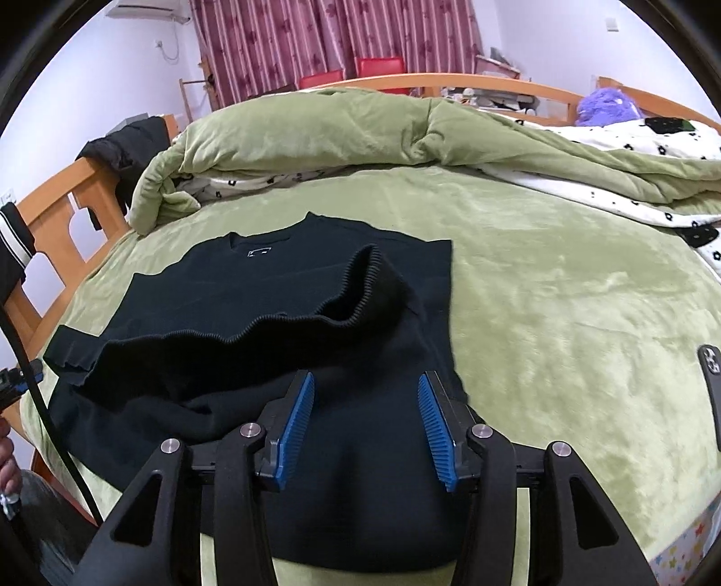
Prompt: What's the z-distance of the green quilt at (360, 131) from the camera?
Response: The camera sees the green quilt at (360, 131) at a depth of 55.3 cm.

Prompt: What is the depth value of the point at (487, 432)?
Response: In camera coordinates, the point at (487, 432) has a depth of 7.5 cm.

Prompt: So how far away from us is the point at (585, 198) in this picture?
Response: Looking through the camera, the point at (585, 198) is about 39.7 cm away.

